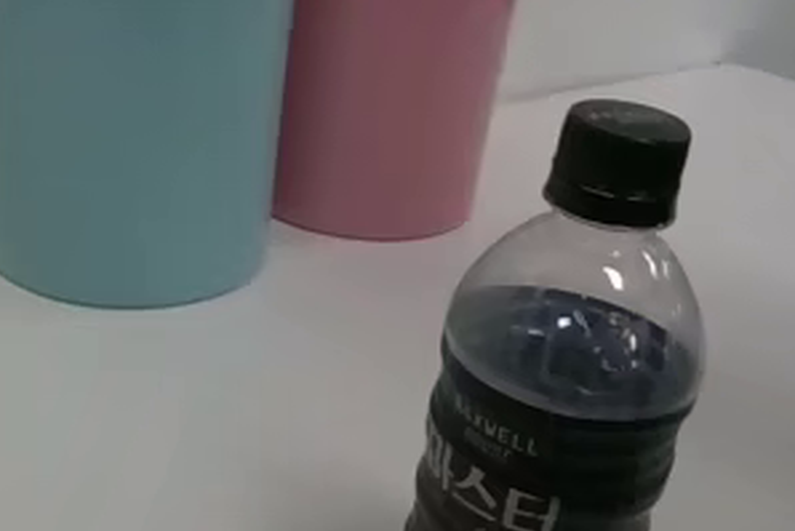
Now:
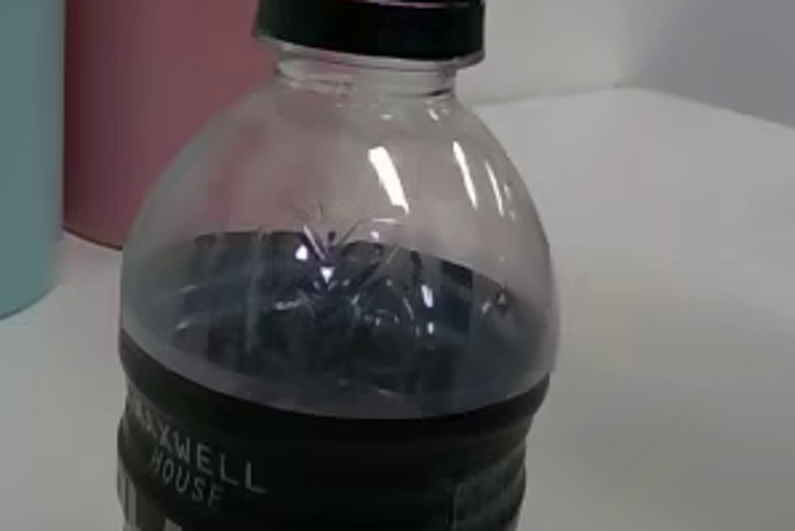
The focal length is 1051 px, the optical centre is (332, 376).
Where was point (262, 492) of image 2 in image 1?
[536, 455]
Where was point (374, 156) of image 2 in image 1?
[612, 274]
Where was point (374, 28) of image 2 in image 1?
[620, 210]
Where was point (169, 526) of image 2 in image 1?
[474, 471]
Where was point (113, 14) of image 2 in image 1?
[318, 46]
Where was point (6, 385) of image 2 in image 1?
[246, 347]
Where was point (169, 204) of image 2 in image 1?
[485, 289]
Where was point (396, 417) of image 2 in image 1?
[617, 419]
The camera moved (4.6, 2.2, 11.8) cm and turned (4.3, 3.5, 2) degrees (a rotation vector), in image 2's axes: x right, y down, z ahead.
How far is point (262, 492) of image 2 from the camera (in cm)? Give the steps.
In image 1: (536, 455)
Lens distortion: small
Corrected for the turn = (536, 455) rotated by (-4.3, -3.5, -2) degrees = (475, 528)
Parallax in x = 475 − 262 = 213 px
Pixels from centre = 475 − 332 = 143 px
Depth = (focal length × move right − pixels from centre × move ahead) / parallax = (1051 × 4.6 − 143 × 11.8) / 213 = (4834.6 − 1687.4) / 213 = 3147.2 / 213 = 14.8 cm
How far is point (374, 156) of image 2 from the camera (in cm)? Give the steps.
In image 1: (612, 274)
Lens distortion: small
Corrected for the turn = (612, 274) rotated by (-4.3, -3.5, -2) degrees = (541, 346)
Parallax in y = 346 − 156 = 190 px
Pixels from centre = 346 − 376 = -30 px
Depth = (focal length × move down − pixels from centre × move ahead) / parallax = (1051 × 2.2 − (-30) × 11.8) / 190 = (2312.2 − (-354)) / 190 = 2666.2 / 190 = 14.0 cm
